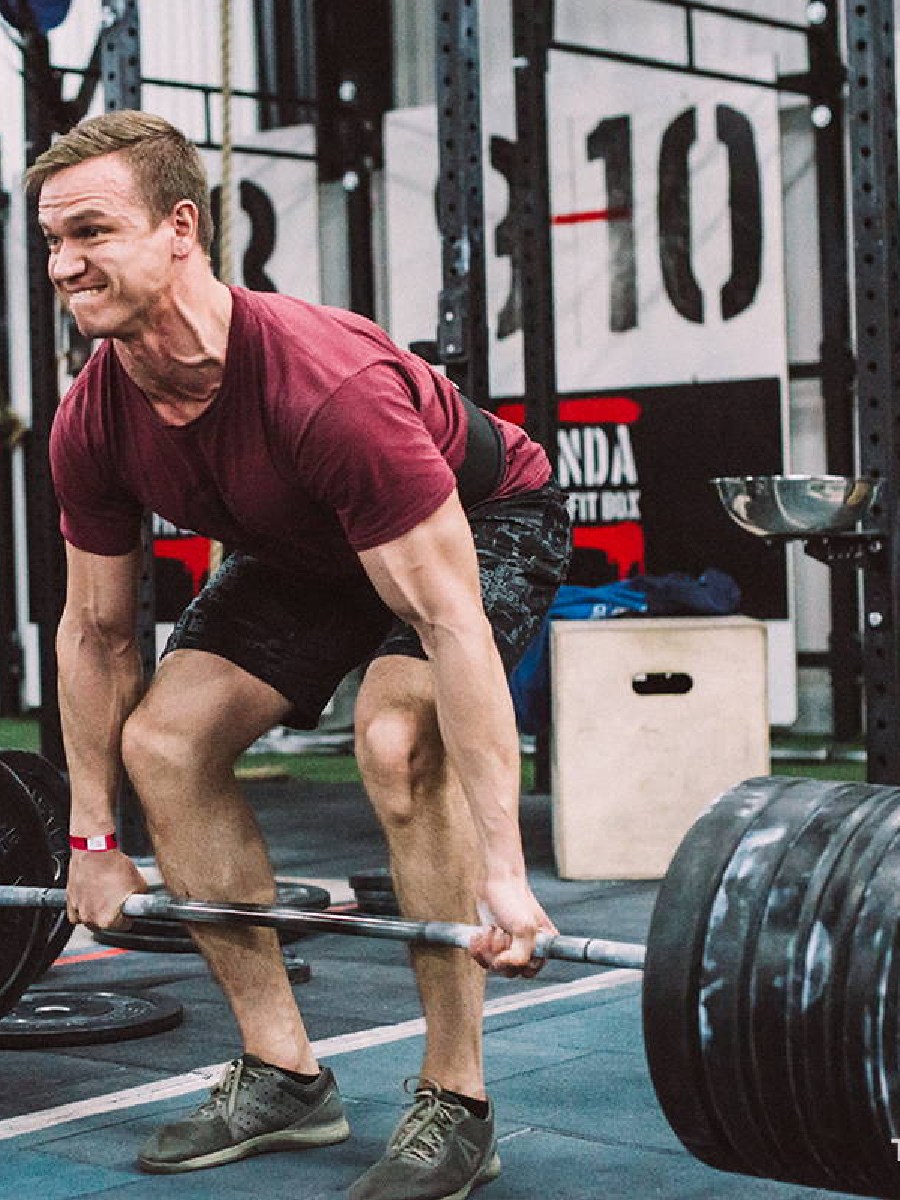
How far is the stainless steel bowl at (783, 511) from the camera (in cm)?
351.6
